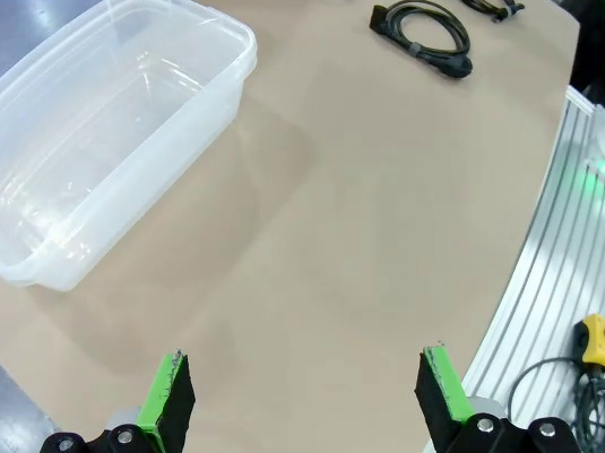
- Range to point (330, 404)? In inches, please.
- 14.1in
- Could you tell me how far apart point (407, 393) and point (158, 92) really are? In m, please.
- 0.448m
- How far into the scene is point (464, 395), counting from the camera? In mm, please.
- 106mm
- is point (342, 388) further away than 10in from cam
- yes
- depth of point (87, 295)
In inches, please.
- 14.5in
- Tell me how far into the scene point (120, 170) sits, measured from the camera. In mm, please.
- 307mm
